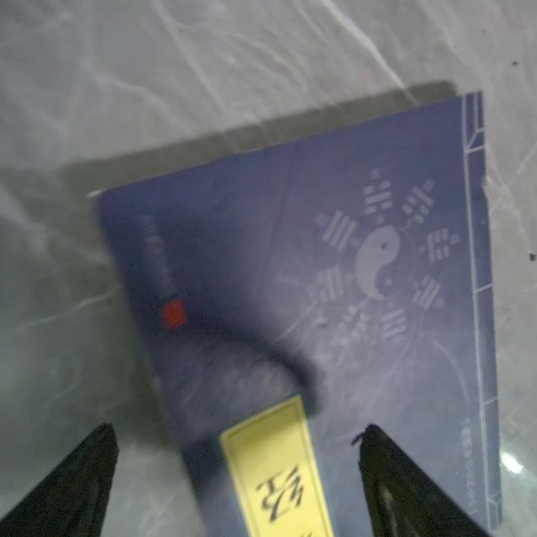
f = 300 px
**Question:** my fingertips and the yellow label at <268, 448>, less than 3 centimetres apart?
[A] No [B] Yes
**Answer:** [B] Yes

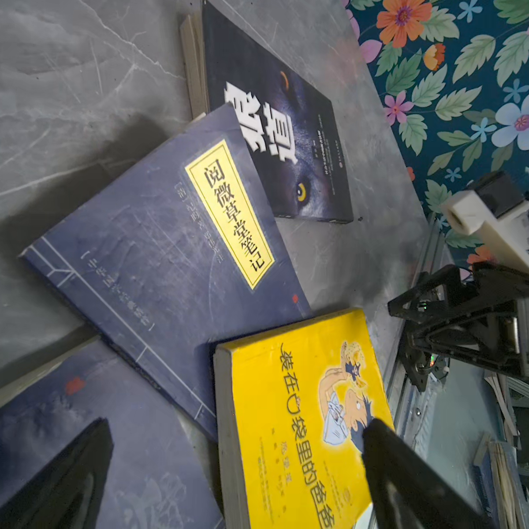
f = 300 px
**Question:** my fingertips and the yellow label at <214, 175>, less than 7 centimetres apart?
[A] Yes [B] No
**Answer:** [B] No

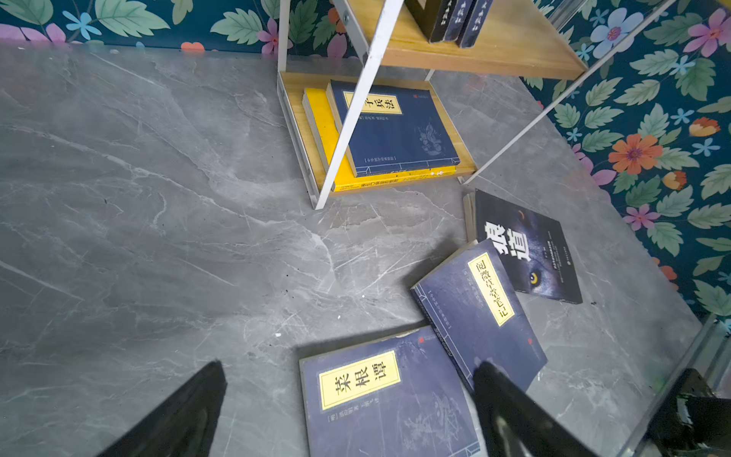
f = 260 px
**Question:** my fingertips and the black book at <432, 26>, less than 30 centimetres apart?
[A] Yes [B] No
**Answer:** [A] Yes

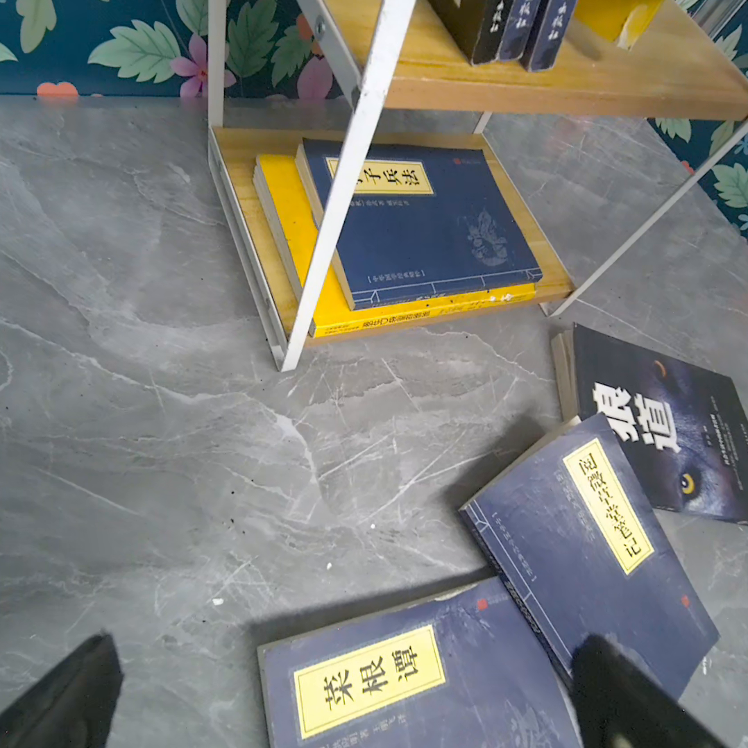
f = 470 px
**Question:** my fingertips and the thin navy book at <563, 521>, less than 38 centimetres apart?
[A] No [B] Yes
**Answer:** [B] Yes

